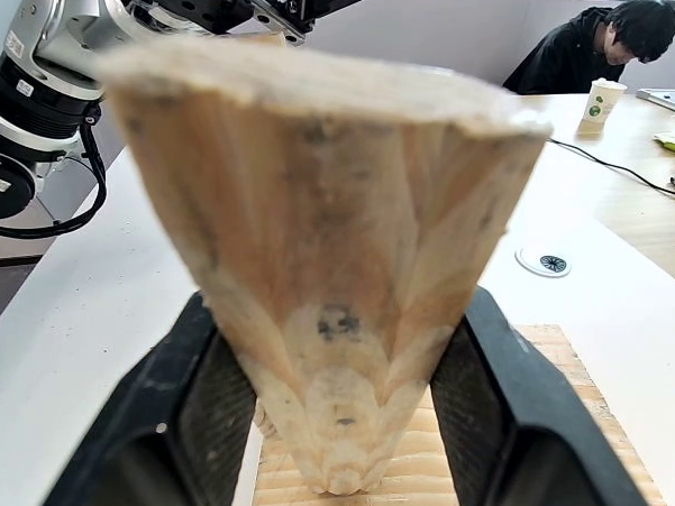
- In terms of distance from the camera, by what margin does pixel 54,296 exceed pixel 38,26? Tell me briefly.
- Seen from the camera, pixel 54,296 lies further off than pixel 38,26 by about 127 mm.
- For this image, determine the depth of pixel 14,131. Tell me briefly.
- In camera coordinates, pixel 14,131 has a depth of 249 mm.
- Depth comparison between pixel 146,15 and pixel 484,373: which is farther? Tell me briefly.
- Between pixel 146,15 and pixel 484,373, the object deeper in the scene is pixel 146,15.
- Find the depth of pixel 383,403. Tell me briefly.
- From the lens, pixel 383,403 is about 72 mm away.
